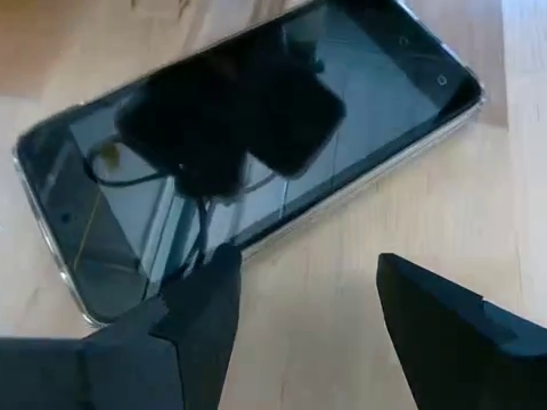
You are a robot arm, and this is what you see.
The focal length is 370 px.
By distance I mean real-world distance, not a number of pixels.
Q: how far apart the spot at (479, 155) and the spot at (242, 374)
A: 11.1 centimetres
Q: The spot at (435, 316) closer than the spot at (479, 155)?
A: Yep
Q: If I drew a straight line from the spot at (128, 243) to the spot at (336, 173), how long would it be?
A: 7.1 centimetres
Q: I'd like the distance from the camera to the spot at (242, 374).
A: 10.5 centimetres
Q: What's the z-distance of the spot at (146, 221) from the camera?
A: 11.7 centimetres
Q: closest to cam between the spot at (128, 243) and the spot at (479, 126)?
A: The spot at (128, 243)
